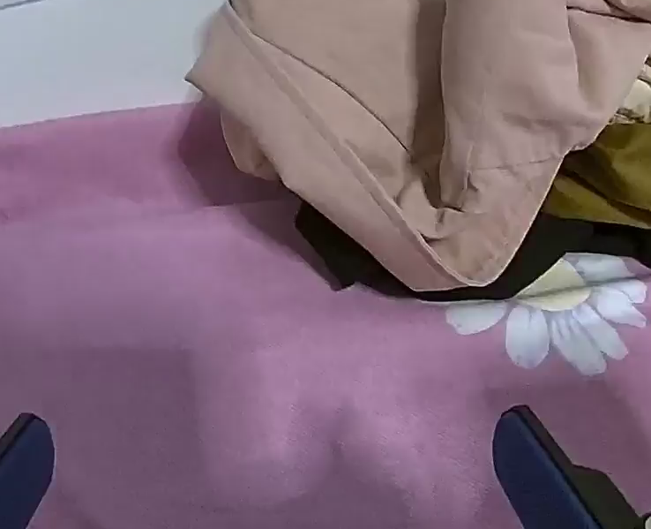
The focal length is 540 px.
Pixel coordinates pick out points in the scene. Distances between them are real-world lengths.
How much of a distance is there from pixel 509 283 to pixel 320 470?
0.142 meters

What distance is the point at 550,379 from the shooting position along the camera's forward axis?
0.777ft

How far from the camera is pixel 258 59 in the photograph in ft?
0.789

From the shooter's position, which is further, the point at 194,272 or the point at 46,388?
the point at 194,272

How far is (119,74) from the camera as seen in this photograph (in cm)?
34.6

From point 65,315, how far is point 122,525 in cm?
12.8

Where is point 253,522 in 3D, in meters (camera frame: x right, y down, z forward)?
(-0.025, 0.095, 0.183)

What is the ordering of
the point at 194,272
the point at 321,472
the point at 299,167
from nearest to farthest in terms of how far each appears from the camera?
the point at 321,472 → the point at 299,167 → the point at 194,272

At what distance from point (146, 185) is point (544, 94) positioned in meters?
0.278

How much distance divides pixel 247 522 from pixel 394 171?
0.161 meters

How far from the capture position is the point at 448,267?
0.784 ft

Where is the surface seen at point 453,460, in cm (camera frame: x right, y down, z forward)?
(5.3, 7.9, 20.5)

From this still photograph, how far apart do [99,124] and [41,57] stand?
0.219ft

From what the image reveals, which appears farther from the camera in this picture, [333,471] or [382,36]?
[382,36]

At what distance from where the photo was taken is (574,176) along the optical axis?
282 millimetres

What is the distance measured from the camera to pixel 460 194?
228 mm

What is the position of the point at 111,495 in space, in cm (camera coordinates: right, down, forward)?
(-8.2, 9.1, 18.6)

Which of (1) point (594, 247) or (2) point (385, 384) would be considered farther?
(1) point (594, 247)

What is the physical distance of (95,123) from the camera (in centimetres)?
35.6

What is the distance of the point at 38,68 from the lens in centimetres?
33.1

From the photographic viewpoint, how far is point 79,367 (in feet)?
0.774

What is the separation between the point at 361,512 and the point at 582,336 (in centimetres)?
14.8

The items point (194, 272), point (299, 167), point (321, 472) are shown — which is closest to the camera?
point (321, 472)
